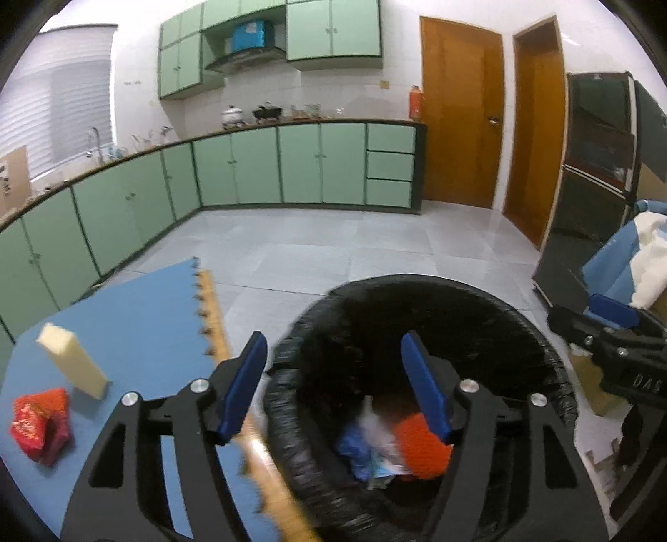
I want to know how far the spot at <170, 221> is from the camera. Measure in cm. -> 190.2 cm, roughly.
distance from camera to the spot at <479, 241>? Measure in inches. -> I'd say 65.0 in.
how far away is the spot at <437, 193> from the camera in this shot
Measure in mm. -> 2425 mm, roughly.
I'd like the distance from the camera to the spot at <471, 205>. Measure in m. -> Its depth is about 2.412 m.
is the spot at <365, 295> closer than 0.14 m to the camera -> no
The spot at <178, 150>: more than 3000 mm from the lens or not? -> no
